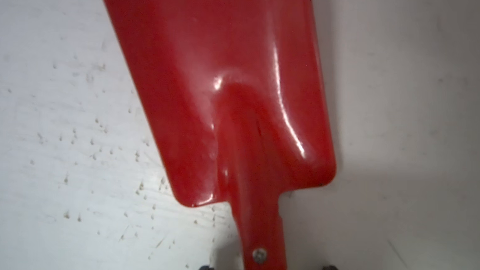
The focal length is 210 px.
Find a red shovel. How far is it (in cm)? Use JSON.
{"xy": [216, 33], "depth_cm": 7.3}
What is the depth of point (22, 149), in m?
0.098
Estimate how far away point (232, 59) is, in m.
0.075
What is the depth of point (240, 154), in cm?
8.3
